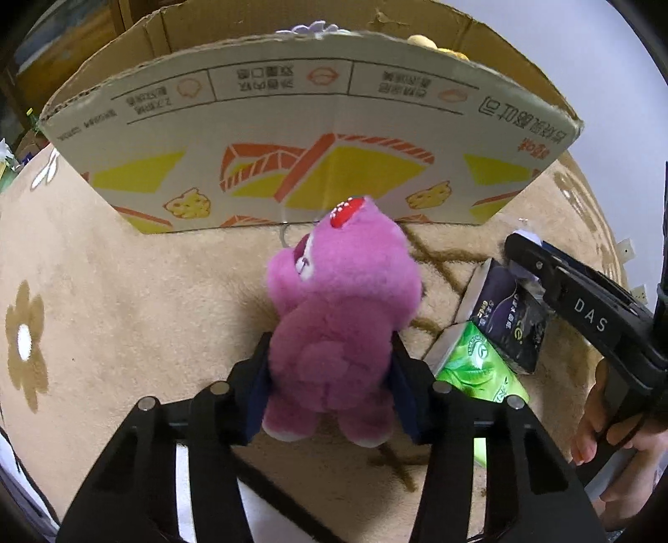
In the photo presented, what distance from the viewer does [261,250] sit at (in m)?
0.141

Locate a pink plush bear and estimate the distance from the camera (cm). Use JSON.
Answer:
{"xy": [338, 317], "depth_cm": 9.4}

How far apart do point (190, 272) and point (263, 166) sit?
7.7 cm

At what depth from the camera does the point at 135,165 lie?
3.05 inches

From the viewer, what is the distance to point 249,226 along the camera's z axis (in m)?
0.145

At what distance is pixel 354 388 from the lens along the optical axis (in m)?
0.088

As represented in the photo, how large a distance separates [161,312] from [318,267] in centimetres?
9.7

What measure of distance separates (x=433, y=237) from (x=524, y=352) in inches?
3.67

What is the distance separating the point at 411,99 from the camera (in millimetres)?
66

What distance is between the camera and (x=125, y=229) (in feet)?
0.439

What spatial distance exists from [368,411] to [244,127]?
4.44 inches

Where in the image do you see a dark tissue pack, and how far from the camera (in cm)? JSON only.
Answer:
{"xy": [509, 313], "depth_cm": 11.9}

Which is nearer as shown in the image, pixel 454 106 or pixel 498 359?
pixel 454 106

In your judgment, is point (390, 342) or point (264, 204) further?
point (264, 204)

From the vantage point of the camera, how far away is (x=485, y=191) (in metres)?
0.120

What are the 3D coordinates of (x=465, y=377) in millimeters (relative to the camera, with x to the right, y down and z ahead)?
(62, 48, 100)

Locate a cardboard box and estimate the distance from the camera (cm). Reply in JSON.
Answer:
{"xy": [317, 104], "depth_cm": 6.9}

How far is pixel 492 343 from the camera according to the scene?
0.115 metres

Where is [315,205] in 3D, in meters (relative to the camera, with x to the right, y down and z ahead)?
(-0.008, -0.035, 0.130)

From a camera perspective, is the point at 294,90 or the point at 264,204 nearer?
the point at 294,90
